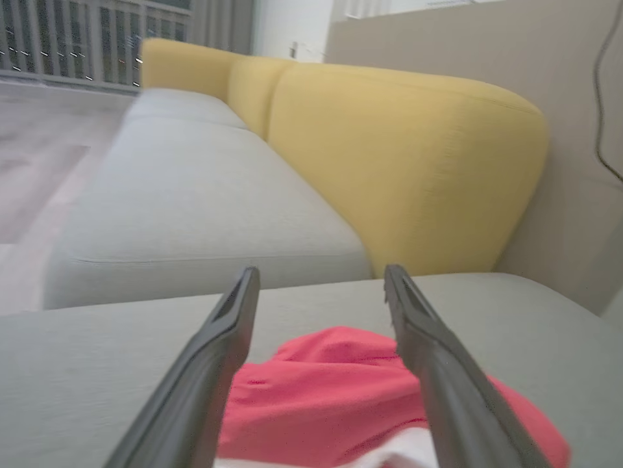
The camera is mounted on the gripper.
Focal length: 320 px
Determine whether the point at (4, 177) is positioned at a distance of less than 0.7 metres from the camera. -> No.
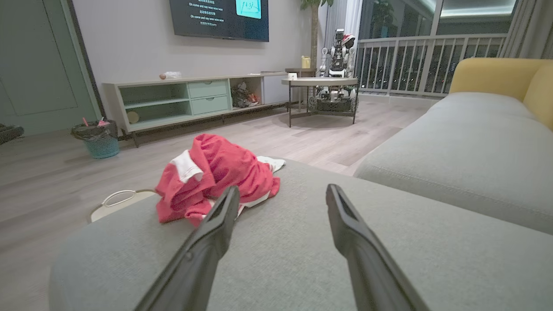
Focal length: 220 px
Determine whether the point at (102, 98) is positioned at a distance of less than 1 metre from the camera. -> No.
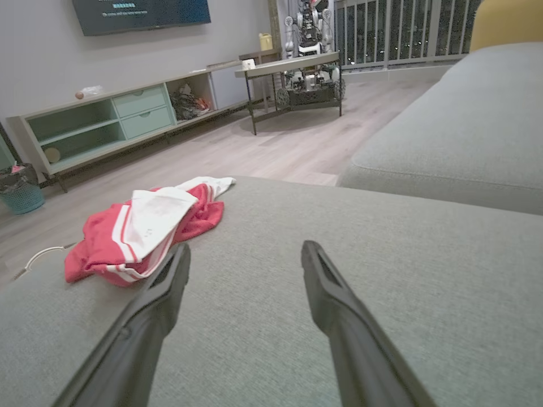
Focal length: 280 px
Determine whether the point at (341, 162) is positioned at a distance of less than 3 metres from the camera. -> Yes.
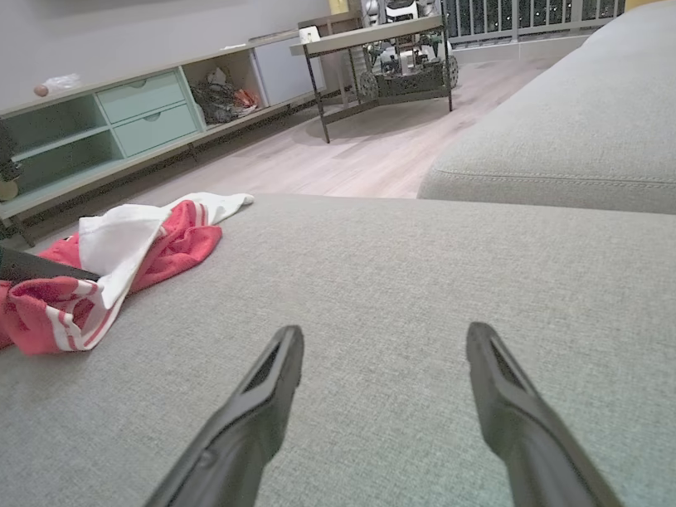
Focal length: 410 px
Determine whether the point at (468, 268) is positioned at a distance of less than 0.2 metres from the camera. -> No.
